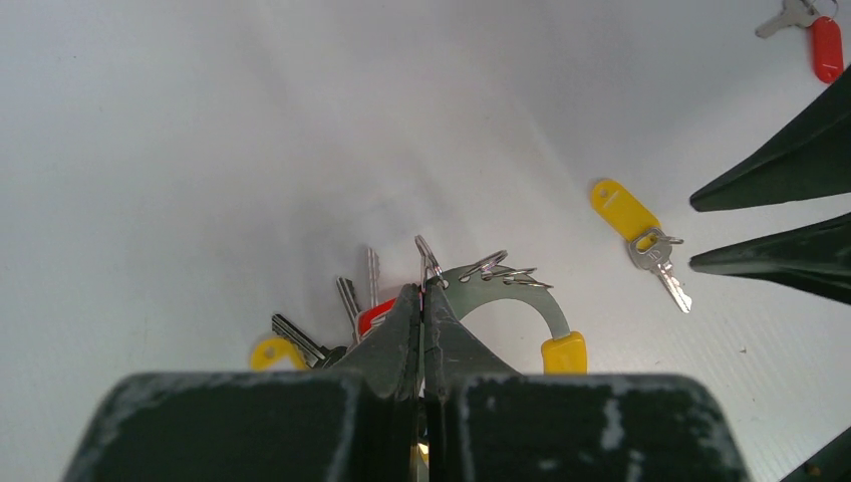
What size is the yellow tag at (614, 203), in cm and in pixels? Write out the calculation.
Physical size: about 3.9 cm
Endpoints: (596, 186), (644, 232)
Size in pixels = sqrt((644 - 596)^2 + (232 - 186)^2) = 66 px
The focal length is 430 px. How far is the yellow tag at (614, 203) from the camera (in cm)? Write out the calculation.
Depth = focal length * physical size / size in pixels = 430 * 3.9 / 66 = 25.4 cm
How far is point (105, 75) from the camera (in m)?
0.219
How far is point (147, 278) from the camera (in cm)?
20.6
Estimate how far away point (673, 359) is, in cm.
24.2
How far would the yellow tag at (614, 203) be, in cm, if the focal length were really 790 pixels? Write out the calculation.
Depth = focal length * physical size / size in pixels = 790 * 3.9 / 66 = 46.7 cm
